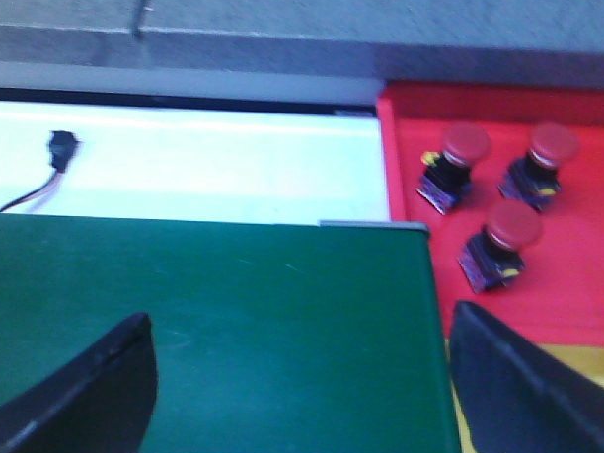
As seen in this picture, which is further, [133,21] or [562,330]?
[133,21]

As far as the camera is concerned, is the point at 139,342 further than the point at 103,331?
No

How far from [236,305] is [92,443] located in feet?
0.74

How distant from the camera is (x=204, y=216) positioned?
0.42 metres

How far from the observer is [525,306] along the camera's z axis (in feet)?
1.27

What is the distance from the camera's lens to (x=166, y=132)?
18.65 inches

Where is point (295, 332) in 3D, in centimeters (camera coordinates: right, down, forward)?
(-0.4, 6.4, 29.9)

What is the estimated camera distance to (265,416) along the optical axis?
274mm

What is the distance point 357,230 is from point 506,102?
0.24 meters

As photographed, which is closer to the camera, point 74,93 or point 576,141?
point 576,141

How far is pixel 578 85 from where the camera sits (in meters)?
0.44

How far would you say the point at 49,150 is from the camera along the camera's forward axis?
0.44 metres

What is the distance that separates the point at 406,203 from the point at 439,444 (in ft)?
0.65

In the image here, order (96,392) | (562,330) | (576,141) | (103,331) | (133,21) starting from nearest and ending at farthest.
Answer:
(96,392)
(103,331)
(562,330)
(576,141)
(133,21)

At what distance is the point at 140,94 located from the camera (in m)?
0.49

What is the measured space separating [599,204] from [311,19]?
306mm

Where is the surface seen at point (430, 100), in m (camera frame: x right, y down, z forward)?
(0.124, -0.122, 0.468)

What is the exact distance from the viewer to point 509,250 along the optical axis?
1.127ft

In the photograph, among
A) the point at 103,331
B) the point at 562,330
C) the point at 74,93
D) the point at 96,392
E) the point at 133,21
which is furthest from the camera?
the point at 74,93

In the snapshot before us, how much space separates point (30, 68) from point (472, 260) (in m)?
0.43

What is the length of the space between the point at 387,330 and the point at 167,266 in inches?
5.74

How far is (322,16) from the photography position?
1.401ft

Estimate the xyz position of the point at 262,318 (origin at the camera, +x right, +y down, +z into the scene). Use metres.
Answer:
(-0.025, 0.057, 0.303)
